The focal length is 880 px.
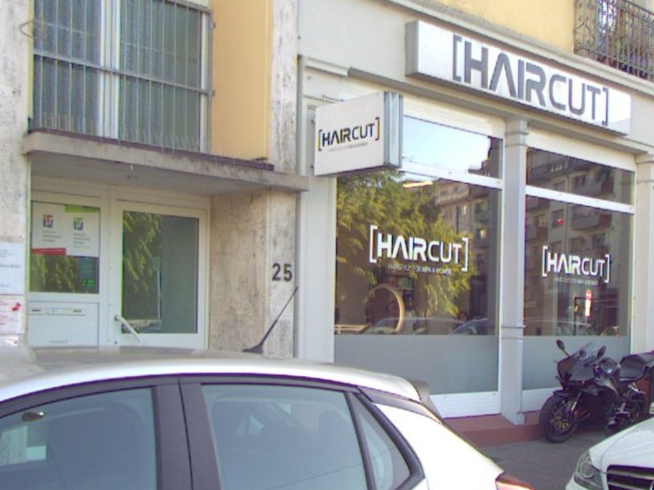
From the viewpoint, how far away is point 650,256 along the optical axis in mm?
12170

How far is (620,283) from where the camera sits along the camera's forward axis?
12029 mm

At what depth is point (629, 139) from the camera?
38.9 feet

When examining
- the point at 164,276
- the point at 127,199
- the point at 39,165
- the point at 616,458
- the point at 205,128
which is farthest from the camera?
the point at 164,276

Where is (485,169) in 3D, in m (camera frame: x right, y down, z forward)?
(1.79, -0.82, 10.12)

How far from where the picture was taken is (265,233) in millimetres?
7766

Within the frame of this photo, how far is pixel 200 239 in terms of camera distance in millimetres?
8257

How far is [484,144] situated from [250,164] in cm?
387

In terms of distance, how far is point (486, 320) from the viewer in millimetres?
10432

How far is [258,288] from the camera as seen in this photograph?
7.80 metres

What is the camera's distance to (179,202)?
817 centimetres

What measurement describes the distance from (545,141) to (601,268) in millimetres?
1905

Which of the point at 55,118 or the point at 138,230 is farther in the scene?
the point at 138,230

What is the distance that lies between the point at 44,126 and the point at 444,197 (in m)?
11.1

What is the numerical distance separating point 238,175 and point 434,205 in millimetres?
9288

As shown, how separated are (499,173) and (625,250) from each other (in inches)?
125

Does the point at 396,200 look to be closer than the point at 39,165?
No

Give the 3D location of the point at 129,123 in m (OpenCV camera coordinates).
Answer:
(-1.75, -1.01, 7.86)

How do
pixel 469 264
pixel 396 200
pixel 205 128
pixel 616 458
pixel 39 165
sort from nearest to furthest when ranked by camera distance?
pixel 616 458, pixel 39 165, pixel 205 128, pixel 469 264, pixel 396 200

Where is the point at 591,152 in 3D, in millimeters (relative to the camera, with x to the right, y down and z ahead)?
(3385, -1126, 11522)

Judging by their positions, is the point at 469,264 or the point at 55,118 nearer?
the point at 55,118

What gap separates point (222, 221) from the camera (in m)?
8.24

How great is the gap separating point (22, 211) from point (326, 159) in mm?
2791
